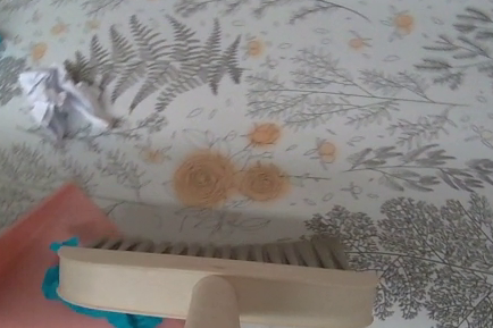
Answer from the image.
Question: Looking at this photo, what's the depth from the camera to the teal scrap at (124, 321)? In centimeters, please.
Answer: 27.3 centimeters.

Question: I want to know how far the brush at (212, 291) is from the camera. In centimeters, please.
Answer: 17.8 centimeters.

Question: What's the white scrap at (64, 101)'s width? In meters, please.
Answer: 0.049 meters.

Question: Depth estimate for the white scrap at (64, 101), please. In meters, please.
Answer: 0.323 meters.

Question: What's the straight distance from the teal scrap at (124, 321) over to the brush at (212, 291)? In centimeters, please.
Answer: 11.3 centimeters.

